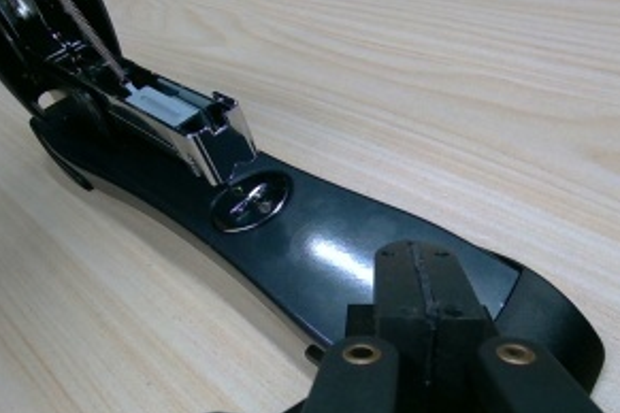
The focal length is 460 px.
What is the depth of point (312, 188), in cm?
14.6
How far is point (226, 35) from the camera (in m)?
0.261
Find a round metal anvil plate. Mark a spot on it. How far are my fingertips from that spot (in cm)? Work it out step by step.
Where the fingertips would meet: at (406, 280), depth ≈ 11.2 cm
Round metal anvil plate: at (250, 199), depth ≈ 14.6 cm
Forward = object depth - fingertip depth = 14.6 - 11.2 = 3.4 cm
Right of the fingertips ≈ -4.6 cm
Down from the fingertips ≈ -2.4 cm
Distance = √(forward² + right² + down²) = √(3.4² + (-4.6)² + (-2.4)²) = 6.2 cm
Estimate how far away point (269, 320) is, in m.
0.137
